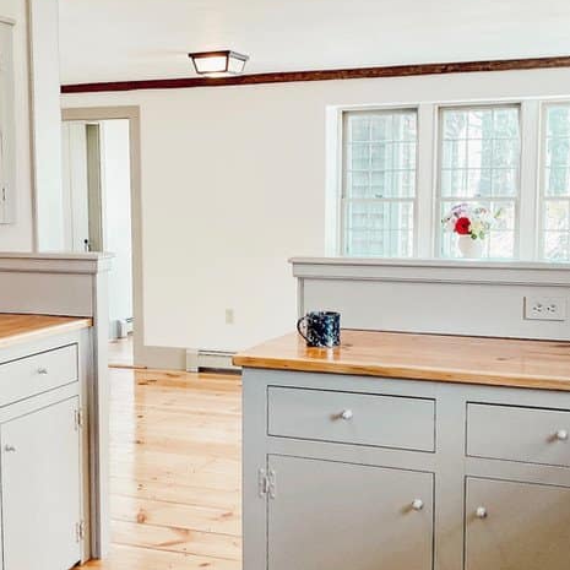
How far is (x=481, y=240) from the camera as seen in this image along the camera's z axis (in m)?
6.26

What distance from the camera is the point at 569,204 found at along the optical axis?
6.28 m

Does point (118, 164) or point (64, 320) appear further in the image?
point (118, 164)

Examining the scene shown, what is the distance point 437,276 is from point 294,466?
818 mm

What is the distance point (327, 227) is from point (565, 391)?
4512 millimetres

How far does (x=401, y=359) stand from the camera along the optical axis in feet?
7.76

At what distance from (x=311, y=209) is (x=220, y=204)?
0.77 meters

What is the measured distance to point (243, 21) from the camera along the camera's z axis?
15.0 feet

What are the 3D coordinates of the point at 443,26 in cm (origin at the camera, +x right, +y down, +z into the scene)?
(91, -150, 478)

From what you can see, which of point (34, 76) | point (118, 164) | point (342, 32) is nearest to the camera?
point (34, 76)

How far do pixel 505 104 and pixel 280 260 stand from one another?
209cm

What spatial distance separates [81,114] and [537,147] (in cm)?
373

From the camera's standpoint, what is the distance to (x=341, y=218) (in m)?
6.80

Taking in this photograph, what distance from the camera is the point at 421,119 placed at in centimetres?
646

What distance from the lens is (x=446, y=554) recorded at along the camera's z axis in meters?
2.29

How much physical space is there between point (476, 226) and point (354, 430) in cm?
423

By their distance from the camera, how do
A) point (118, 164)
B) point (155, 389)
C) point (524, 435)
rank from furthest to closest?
point (118, 164), point (155, 389), point (524, 435)

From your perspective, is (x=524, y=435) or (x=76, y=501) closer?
(x=524, y=435)

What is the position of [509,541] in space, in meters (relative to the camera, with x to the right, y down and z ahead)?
(0.59, 0.67, 2.23)

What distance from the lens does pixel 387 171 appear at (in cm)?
668

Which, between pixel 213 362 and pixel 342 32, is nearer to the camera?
pixel 342 32

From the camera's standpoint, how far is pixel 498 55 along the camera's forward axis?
5877mm

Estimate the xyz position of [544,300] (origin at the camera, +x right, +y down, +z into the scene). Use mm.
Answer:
(828, 49, 2690)
